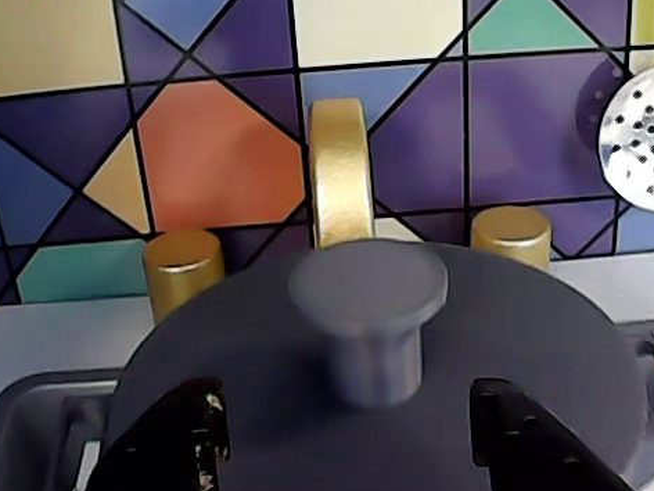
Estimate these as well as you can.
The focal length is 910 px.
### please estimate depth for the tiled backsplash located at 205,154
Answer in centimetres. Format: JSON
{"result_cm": 31.7}

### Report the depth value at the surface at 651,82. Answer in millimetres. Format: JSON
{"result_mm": 294}

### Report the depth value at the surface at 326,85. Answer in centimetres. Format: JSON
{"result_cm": 30.4}

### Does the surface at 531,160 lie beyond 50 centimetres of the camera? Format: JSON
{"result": false}

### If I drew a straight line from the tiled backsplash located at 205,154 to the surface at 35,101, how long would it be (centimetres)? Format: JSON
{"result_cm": 6.0}

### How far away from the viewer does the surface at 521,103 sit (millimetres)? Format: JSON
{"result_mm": 310}

